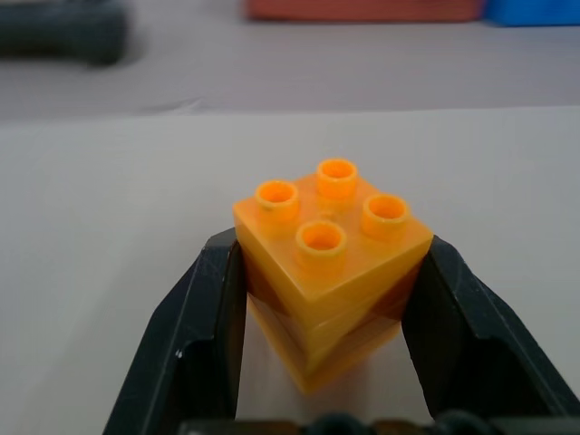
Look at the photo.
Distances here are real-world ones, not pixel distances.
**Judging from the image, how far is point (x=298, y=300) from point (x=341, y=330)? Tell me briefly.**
I'd say 16 millimetres.

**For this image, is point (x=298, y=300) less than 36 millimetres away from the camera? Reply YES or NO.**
NO.

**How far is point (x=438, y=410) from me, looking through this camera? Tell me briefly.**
70 millimetres, roughly.

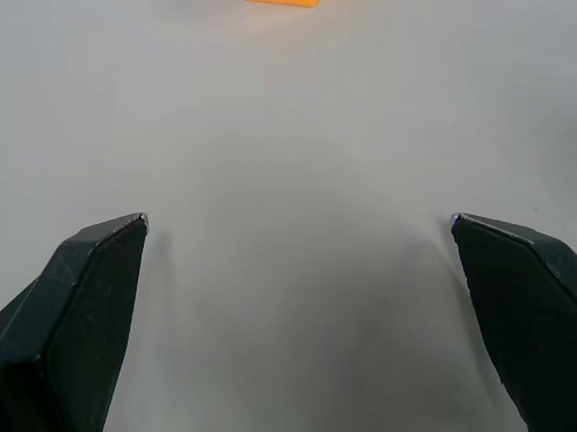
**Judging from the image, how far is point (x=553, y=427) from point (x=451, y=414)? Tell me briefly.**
I'd say 21 millimetres.

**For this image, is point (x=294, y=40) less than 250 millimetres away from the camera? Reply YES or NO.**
YES.

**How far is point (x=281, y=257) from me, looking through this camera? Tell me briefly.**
113 millimetres, roughly.

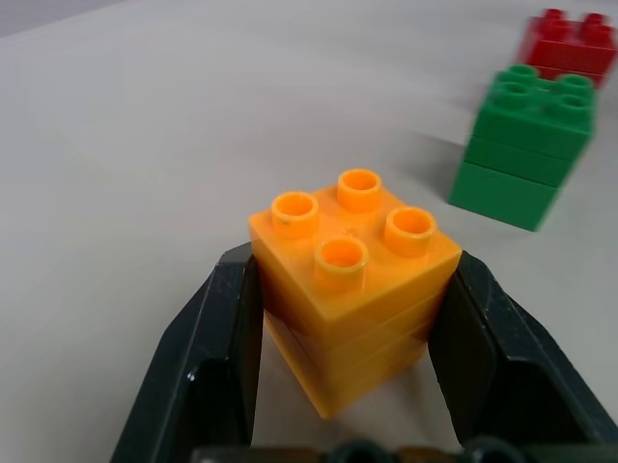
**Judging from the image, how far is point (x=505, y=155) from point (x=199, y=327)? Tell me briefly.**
I'd say 104 millimetres.

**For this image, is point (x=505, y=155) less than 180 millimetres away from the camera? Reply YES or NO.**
YES.

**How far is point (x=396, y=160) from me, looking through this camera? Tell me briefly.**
157 millimetres, roughly.

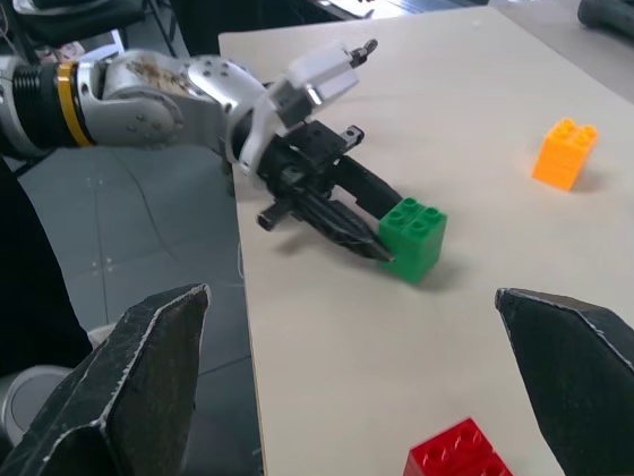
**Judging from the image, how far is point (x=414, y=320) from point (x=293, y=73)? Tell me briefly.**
I'd say 160 millimetres.

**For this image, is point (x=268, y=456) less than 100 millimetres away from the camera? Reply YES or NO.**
NO.

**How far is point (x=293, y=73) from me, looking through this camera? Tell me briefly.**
259 millimetres, roughly.

